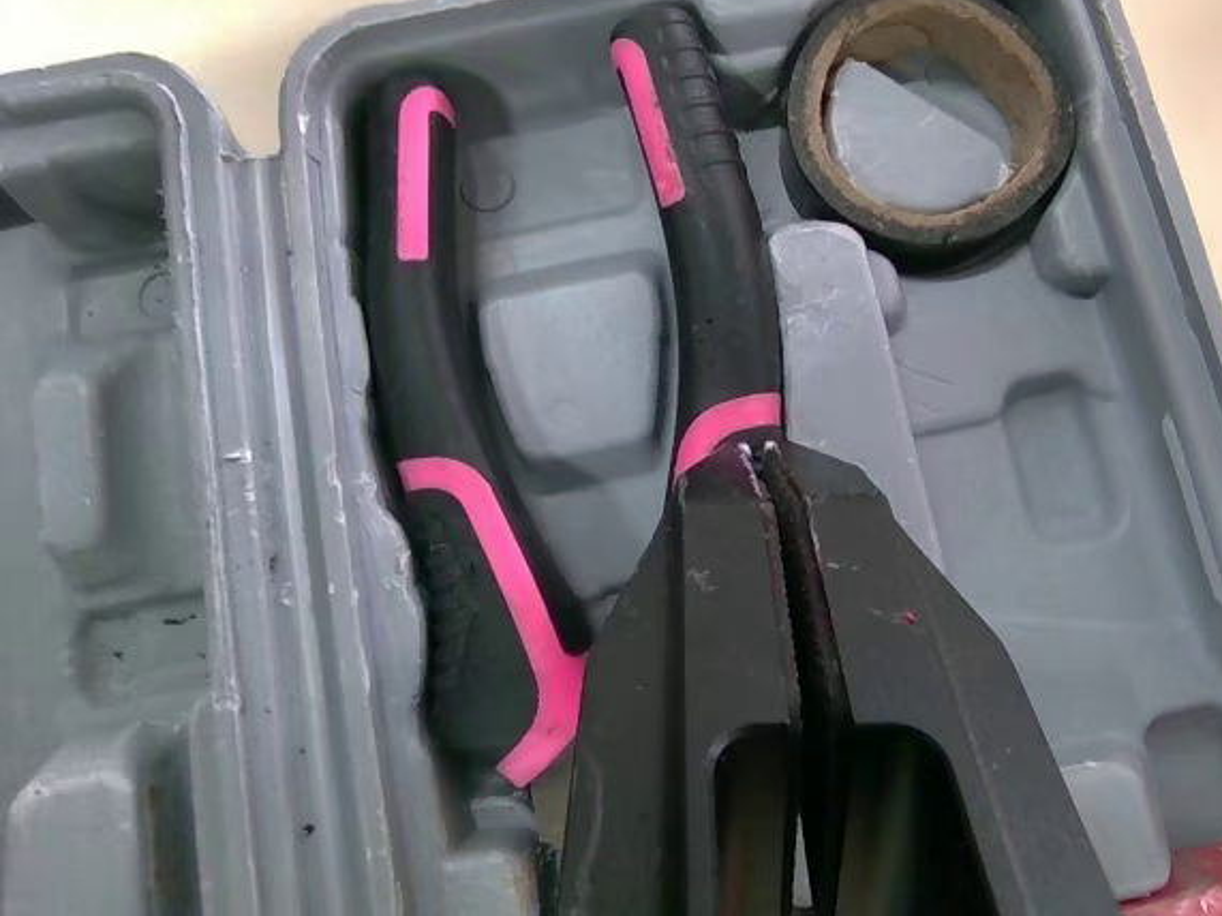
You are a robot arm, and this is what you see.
The tape roll: how wide? Answer in mm. Digits only.
43

In this picture, how far from the camera is the tape roll? Answer in mm. Digits only.
124

